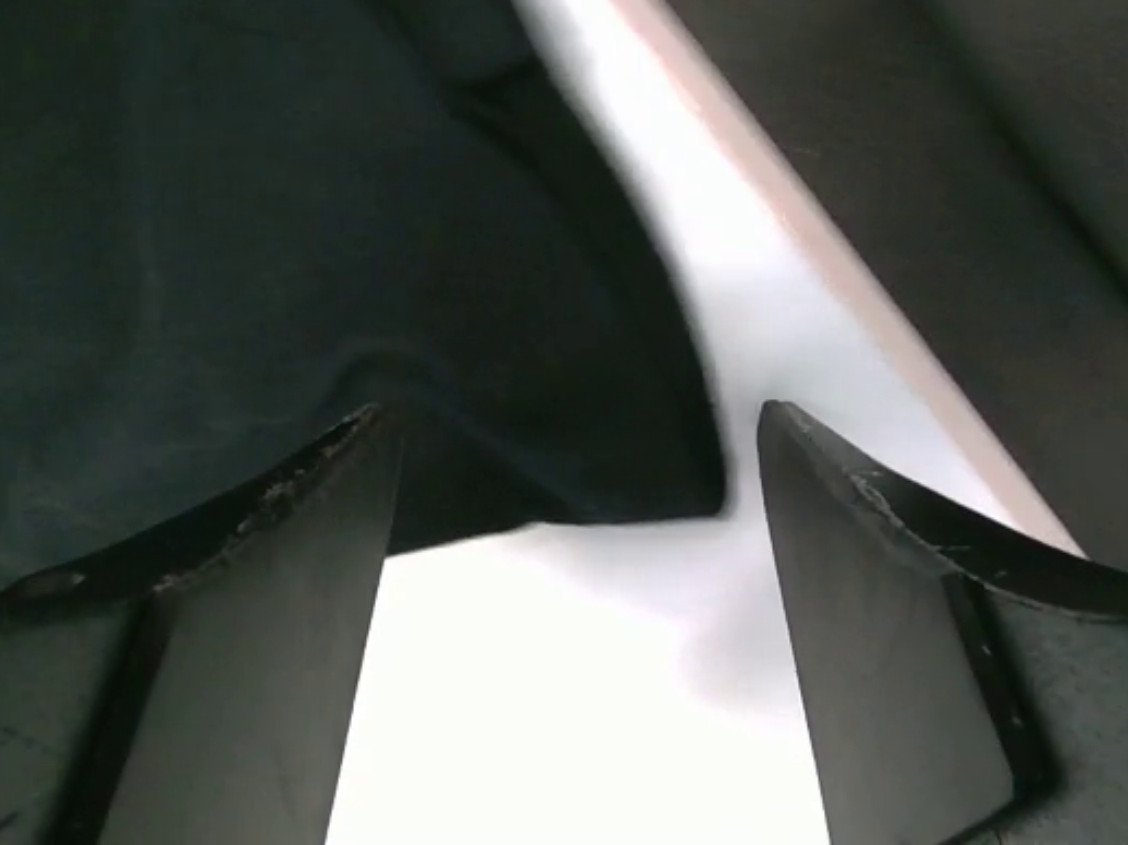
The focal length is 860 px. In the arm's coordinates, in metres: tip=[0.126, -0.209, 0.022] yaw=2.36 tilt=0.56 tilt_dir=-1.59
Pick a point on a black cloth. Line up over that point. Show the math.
Black cloth: pixel (210, 210)
Where the gripper would land: (601, 397)
Offset right in the picture ≈ -0.086 m
Offset up in the picture ≈ 0.026 m
Picture right, in the arm's axes = (cos(yaw), sin(yaw)) = (cos(2.36), sin(2.36)) = (-0.710, 0.704)
Picture up, in the arm's axes = (-sin(yaw), cos(yaw)) = (-0.704, -0.710)
Move = offset right × picture right + offset up × picture up = -0.086 × (-0.710, 0.704) + 0.026 × (-0.704, -0.710) = (0.043, -0.079) m
New position = tip + move = (0.126, -0.209) + (0.043, -0.079) = (0.169, -0.288) m
Distance to move = √(0.043² + (-0.079)²) = 0.090 m
Lined up already (within 0.02 m)? 0.090 ≥ 0.02, so no
